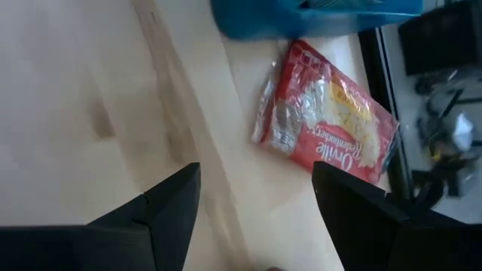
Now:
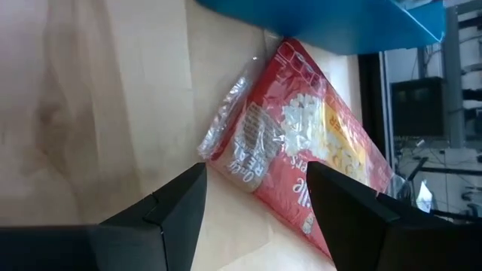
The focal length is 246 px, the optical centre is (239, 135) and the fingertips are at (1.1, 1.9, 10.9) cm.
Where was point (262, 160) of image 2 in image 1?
[292, 135]
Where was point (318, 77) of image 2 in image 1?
[324, 64]
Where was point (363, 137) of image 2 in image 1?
[367, 100]
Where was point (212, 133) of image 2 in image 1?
[258, 125]
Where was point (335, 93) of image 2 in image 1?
[339, 72]
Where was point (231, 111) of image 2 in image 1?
[266, 107]
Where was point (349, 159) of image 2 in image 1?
[357, 120]
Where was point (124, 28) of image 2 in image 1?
[192, 68]
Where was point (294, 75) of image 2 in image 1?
[304, 69]
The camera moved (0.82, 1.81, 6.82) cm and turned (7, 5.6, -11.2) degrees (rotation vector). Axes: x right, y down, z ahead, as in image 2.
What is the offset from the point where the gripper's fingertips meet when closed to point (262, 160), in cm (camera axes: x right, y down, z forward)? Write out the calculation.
Match in image 1: (292, 135)
Lens distortion: small
Corrected for the turn = (292, 135) rotated by (-7, -5.6, 11.2) degrees = (264, 173)
Disparity in y = 173 − 160 = 13 px
Pixels from centre = 173 − 135 = 38 px
Depth = (focal length × move down − pixels from centre × move ahead) / disparity = (246 × 1.81 − 38 × 6.82) / 13 = (445.26 − 259.16) / 13 = 186.1 / 13 = 14.3 cm
Right of the camera = (x − centre x) × depth / focal length = (262 − 239) × 14.3 / 246 = 1.3 cm
Down from the camera = (y − centre y) × depth / focal length = (160 − 135) × 14.3 / 246 = 1.5 cm
Offset = (right, down, depth) − fingertips = (1.3, 1.5, 14.3) − (1.1, 1.9, 10.9) = (0.2, -0.4, 3.4) cm
Would closing now pinch that exact spot? no
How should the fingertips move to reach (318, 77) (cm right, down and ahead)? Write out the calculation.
Match in image 1: (324, 64)
Lens distortion: small
Corrected for the turn = (324, 64) rotated by (-7, -5.6, 11.2) degrees = (305, 112)
Disparity in y = 112 − 77 = 35 px
Pixels from centre = 112 − 135 = -23 px
Depth = (focal length × move down − pixels from centre × move ahead) / disparity = (246 × 1.81 − (-23) × 6.82) / 35 = (445.26 − (-156.86)) / 35 = 602.12 / 35 = 17.2 cm
Right of the camera = (x − centre x) × depth / focal length = (318 − 239) × 17.2 / 246 = 5.5 cm
Down from the camera = (y − centre y) × depth / focal length = (77 − 135) × 17.2 / 246 = -4.1 cm
Offset = (right, down, depth) − fingertips = (5.5, -4.1, 17.2) − (1.1, 1.9, 10.9) = (4.4, -6.0, 6.3) cm
Would closing now pinch that exact spot? no
